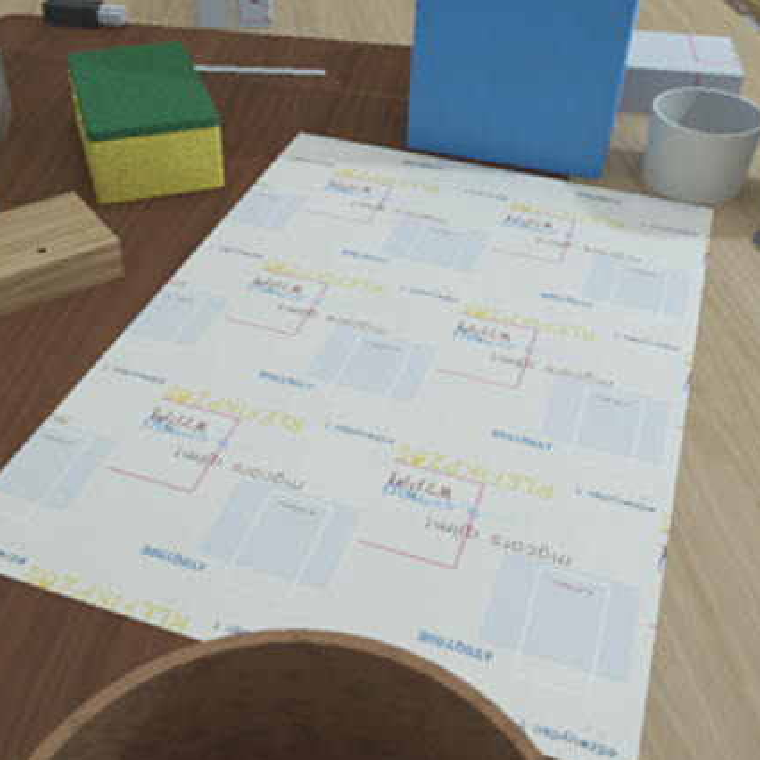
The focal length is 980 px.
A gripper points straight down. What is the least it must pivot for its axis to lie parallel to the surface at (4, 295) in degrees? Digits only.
0
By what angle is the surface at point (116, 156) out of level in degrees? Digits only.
90
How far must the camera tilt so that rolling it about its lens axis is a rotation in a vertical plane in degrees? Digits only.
41
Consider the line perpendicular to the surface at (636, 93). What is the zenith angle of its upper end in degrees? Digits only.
90
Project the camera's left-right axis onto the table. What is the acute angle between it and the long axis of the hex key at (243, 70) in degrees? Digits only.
1
